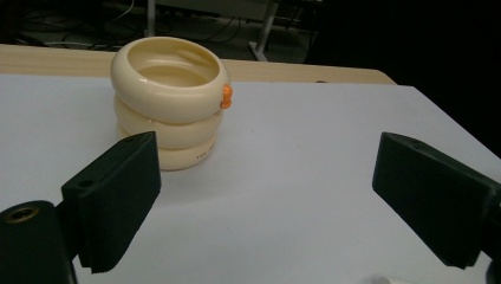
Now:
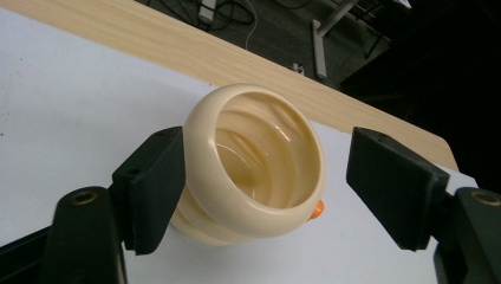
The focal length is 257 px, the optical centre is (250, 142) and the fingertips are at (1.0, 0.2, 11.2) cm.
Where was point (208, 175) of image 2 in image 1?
[127, 82]
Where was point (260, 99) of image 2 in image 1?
[167, 52]
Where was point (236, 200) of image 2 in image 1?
[149, 88]
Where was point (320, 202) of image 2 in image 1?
[227, 86]
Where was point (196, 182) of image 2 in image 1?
[123, 93]
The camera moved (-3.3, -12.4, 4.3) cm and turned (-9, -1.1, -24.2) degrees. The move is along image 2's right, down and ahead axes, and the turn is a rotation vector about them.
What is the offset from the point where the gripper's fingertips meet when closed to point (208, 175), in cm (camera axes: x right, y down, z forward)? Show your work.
Match in image 1: (127, 82)
Lens distortion: small
Without the rotation = (127, 82) rotated by (9, 1.1, 24.2) degrees = (171, -9)
Disparity in y = -9 - 175 = -184 px
Pixels from centre = -9 - 142 = -151 px
Depth = (focal length * move down - pixels from centre * move ahead) / disparity = (257 * (-12.4) - (-151) * 4.3) / (-184) = (-3186.8 - (-649.3)) / (-184) = -2537.5 / (-184) = 13.8 cm
Right of the camera = (x - centre x) * depth / focal length = (208 - 250) * 13.8 / 257 = -2.3 cm
Down from the camera = (y - centre y) * depth / focal length = (175 - 142) * 13.8 / 257 = 1.8 cm
From the fingertips = (right, down, depth) - fingertips = (-2.3, 1.8, 13.8) - (1.0, 0.2, 11.2) = (-3.3, 1.6, 2.6) cm
Would the fingertips close on that exact spot? no
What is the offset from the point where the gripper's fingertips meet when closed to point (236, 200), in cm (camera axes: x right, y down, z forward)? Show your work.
Match in image 1: (149, 88)
Lens distortion: small
Without the rotation = (149, 88) rotated by (9, 1.1, 24.2) degrees = (190, 7)
Disparity in y = 7 - 200 = -193 px
Pixels from centre = 7 - 142 = -135 px
Depth = (focal length * move down - pixels from centre * move ahead) / disparity = (257 * (-12.4) - (-135) * 4.3) / (-193) = (-3186.8 - (-580.5)) / (-193) = -2606.3 / (-193) = 13.5 cm
Right of the camera = (x - centre x) * depth / focal length = (236 - 250) * 13.5 / 257 = -0.7 cm
Down from the camera = (y - centre y) * depth / focal length = (200 - 142) * 13.5 / 257 = 3.0 cm
From the fingertips = (right, down, depth) - fingertips = (-0.7, 3.0, 13.5) - (1.0, 0.2, 11.2) = (-1.7, 2.8, 2.3) cm
Would the fingertips close on that exact spot? no
